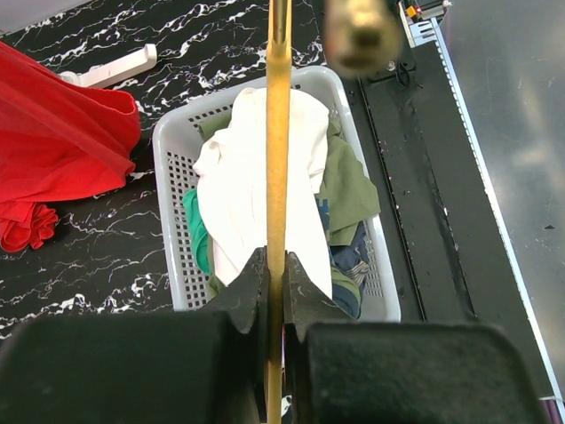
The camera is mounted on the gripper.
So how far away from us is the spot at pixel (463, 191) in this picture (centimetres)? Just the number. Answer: 47.0
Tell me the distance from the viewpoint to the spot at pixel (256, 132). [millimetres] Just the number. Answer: 352
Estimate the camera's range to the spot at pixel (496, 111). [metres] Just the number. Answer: 0.479
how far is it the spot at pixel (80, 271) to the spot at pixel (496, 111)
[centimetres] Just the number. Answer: 70.3
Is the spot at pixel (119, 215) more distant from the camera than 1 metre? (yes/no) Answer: No
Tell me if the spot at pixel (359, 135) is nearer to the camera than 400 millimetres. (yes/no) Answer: No
